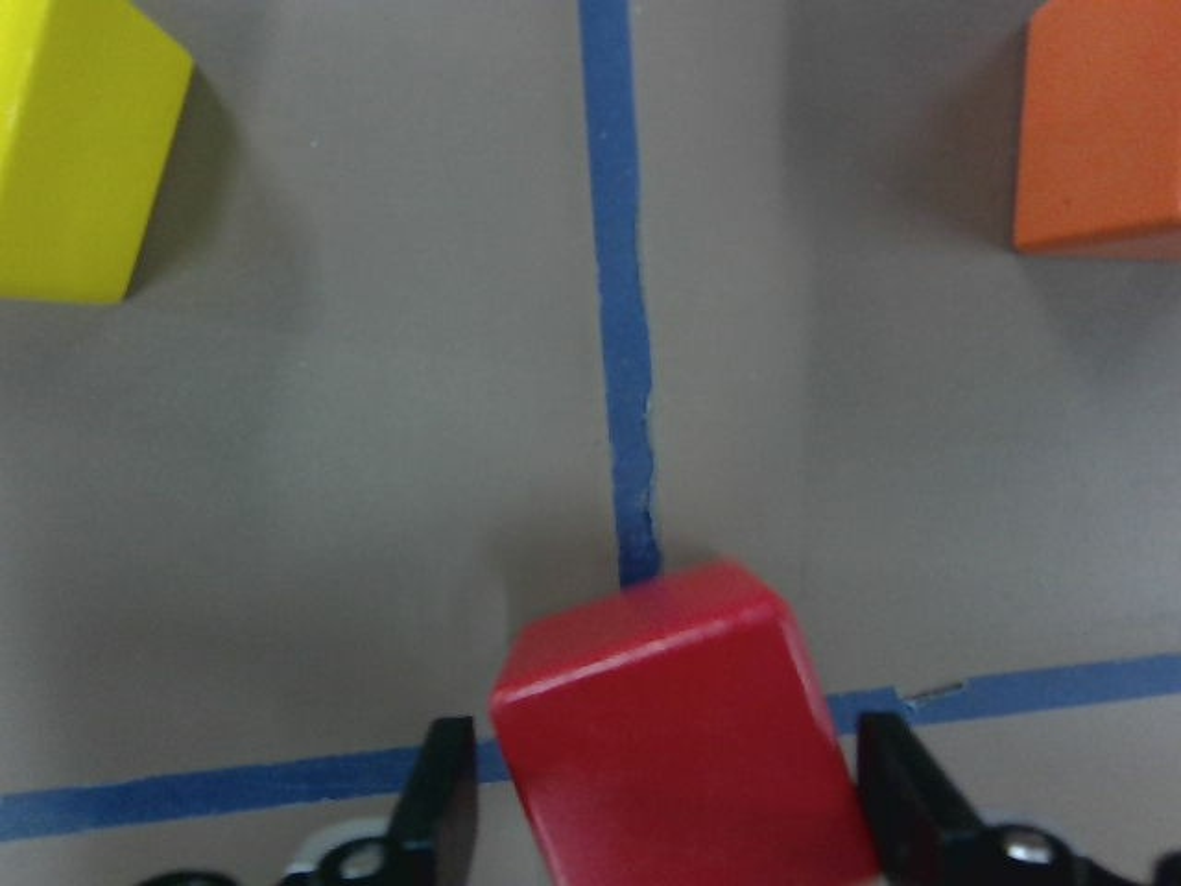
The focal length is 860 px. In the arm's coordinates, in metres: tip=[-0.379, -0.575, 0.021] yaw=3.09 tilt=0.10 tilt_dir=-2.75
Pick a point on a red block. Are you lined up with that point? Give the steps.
Red block: pixel (670, 746)
Spot straight below the gripper: (661, 753)
Gap right in the image ≈ -0.003 m
Gap up in the image ≈ 0.013 m
Image right, in the arm's axes = (cos(yaw), sin(yaw)) = (cos(3.09), sin(3.09)) = (-0.999, 0.052)
Image up, in the arm's axes = (-sin(yaw), cos(yaw)) = (-0.052, -0.999)
Move = gap right × image right + gap up × image up = -0.003 × (-0.999, 0.052) + 0.013 × (-0.052, -0.999) = (0.002, -0.013) m
New position = tip + move = (-0.379, -0.575) + (0.002, -0.013) = (-0.377, -0.588) m
Distance to move = √(0.002² + (-0.013)²) = 0.013 m
Lined up (within 0.02 m)? 0.013 < 0.02, so yes
